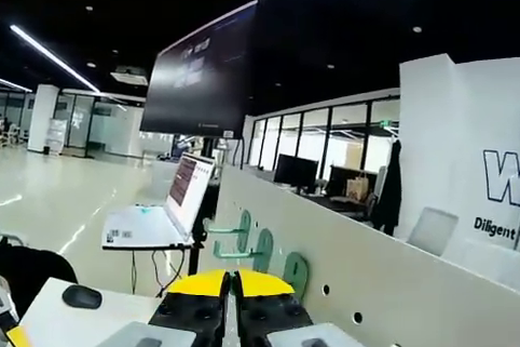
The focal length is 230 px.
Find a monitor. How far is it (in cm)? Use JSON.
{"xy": [296, 172], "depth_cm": 280.5}
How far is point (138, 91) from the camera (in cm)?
483.5
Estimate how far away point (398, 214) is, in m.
1.950
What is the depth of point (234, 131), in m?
0.456
